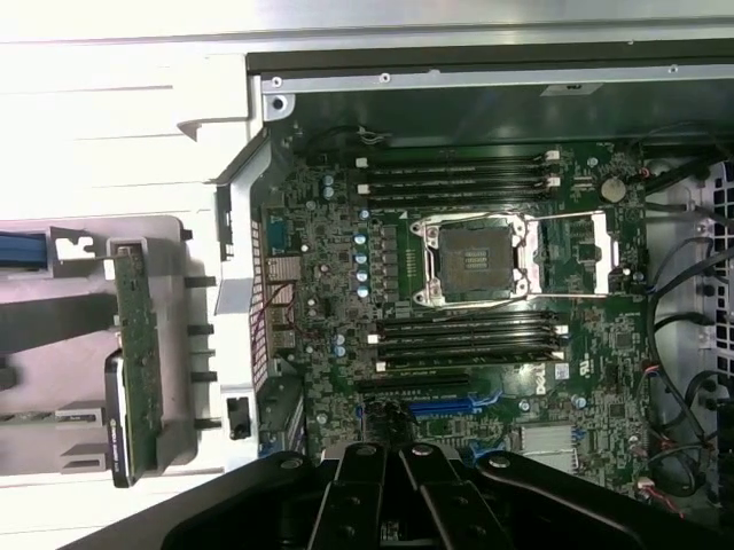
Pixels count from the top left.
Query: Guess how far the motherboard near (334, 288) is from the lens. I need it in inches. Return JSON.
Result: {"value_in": 14.1}
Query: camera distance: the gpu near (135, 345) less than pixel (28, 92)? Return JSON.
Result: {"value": true}
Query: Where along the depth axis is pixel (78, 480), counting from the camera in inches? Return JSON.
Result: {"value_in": 14.8}
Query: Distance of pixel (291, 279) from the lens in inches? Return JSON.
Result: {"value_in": 12.9}
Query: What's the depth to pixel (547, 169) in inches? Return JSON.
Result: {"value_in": 13.7}
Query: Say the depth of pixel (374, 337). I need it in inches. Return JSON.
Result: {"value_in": 13.4}
